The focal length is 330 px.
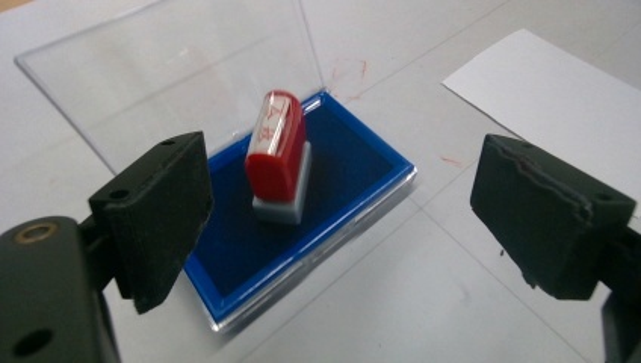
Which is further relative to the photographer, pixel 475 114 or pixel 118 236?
pixel 475 114

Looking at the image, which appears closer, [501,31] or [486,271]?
[486,271]

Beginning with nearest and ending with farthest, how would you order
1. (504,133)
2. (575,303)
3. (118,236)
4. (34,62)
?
1. (118,236)
2. (34,62)
3. (575,303)
4. (504,133)

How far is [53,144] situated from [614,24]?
452 millimetres

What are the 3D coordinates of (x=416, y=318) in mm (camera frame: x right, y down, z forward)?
(48, 68, 162)

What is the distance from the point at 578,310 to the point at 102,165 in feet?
0.943

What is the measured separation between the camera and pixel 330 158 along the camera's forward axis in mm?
196

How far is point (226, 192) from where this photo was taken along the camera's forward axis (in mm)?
185

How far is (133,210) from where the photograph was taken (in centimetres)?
6.6

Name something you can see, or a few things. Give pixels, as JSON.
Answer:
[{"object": "clear open case", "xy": [356, 162]}]

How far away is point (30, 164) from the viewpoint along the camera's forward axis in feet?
0.705

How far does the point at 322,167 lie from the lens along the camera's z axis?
193 mm

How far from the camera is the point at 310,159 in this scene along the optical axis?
192 millimetres

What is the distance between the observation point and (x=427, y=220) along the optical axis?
190 mm

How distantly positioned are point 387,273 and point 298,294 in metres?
0.048

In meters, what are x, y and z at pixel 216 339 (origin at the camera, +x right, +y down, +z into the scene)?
(-0.050, 0.077, 0.159)

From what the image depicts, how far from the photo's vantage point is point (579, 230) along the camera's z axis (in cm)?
6.5

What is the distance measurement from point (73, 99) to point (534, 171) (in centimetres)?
18.5
